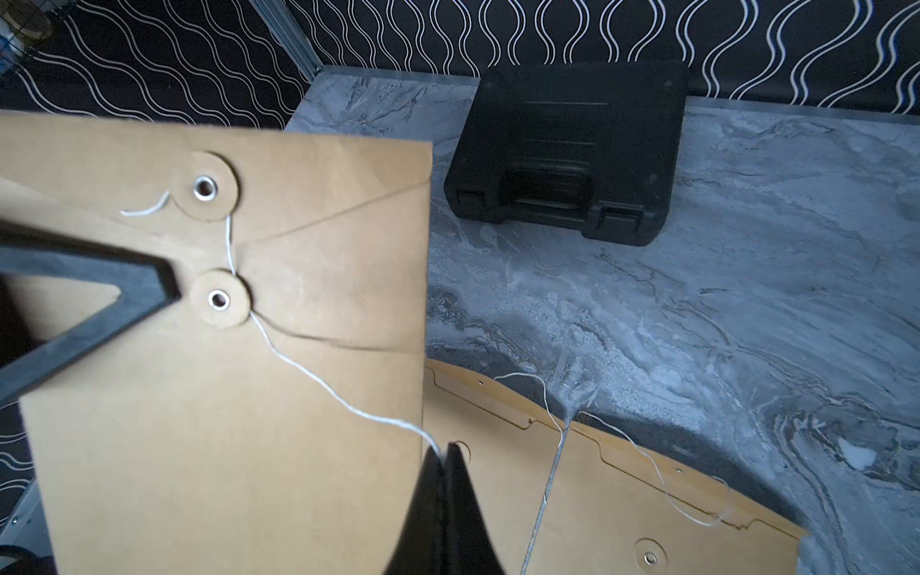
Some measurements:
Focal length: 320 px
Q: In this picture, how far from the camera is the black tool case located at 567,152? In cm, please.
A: Approximately 34.8 cm.
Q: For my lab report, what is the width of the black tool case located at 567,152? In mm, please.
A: I'd estimate 231 mm.
